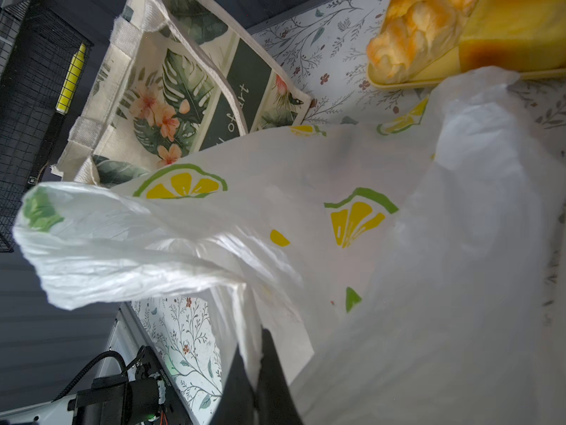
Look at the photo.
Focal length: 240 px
Measured from the camera, point 281,394 is 6.4 centimeters away.
Measured from the camera, point 164,383 is 43.4 centimeters away.
Of the two, point 29,49 and point 129,91, the one nearest the camera is point 129,91.
In terms of distance to the camera, between point 442,14 and point 198,396 the larger belongs to point 198,396.
